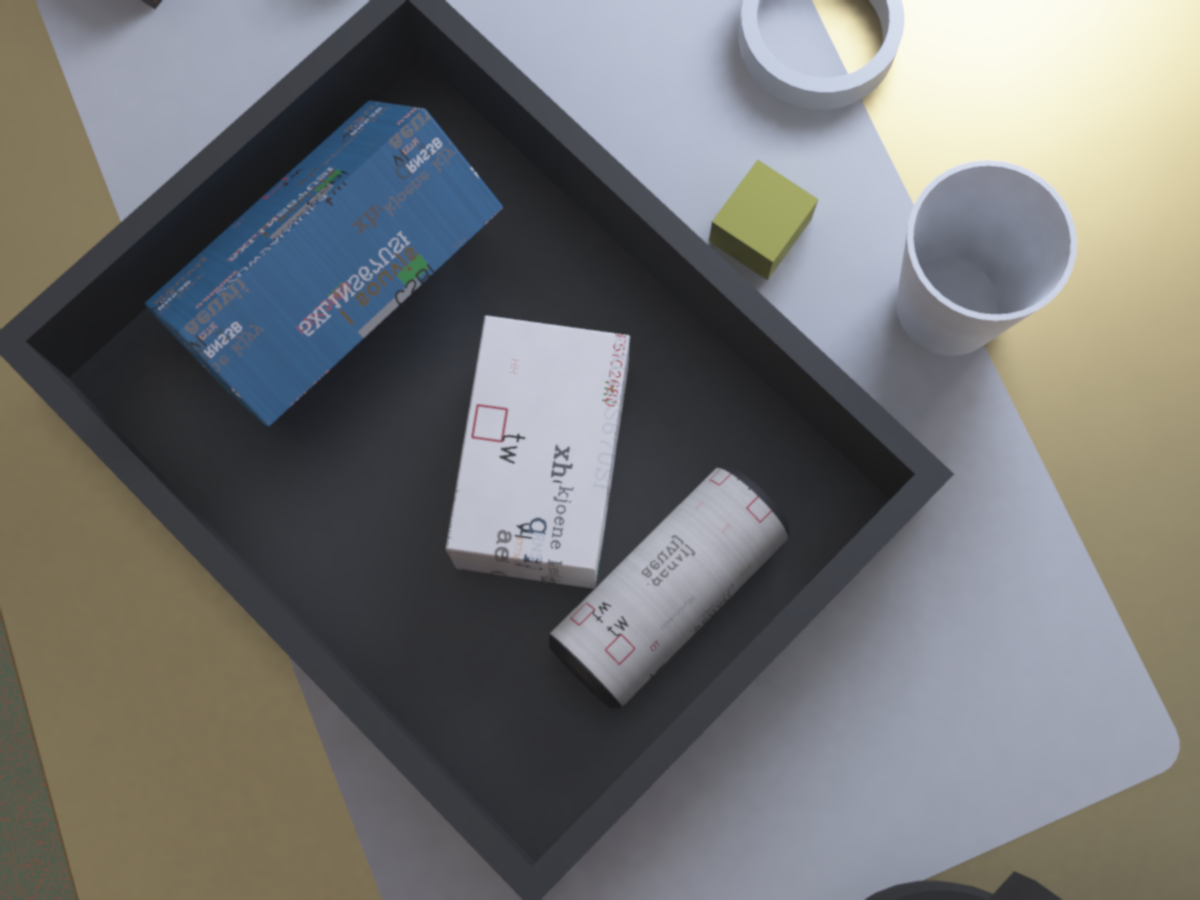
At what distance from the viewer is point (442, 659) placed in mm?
902

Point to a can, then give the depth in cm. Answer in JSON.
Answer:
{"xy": [669, 586], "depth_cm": 85.8}

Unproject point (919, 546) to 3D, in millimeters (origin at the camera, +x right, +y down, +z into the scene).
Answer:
(174, 53, 919)

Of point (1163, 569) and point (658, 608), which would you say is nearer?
point (658, 608)

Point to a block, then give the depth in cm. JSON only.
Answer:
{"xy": [762, 219], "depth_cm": 92.7}

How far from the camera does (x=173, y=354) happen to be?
94.1cm

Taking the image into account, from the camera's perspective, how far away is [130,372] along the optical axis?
0.94 meters

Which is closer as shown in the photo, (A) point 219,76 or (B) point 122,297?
(B) point 122,297

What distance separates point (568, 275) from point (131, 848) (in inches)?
15.31

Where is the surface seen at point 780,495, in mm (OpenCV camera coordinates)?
(99, 25, 922)

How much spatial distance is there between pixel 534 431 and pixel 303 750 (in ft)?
0.70

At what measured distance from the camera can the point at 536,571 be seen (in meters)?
0.88

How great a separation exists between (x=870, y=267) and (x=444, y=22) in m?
0.27

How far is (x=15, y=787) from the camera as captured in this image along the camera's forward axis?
153.0cm

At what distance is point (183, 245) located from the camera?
36.40 inches

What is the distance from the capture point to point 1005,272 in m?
0.93

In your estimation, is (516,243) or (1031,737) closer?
(1031,737)

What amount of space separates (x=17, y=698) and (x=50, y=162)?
28.85 inches

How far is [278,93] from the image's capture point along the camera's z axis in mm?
898
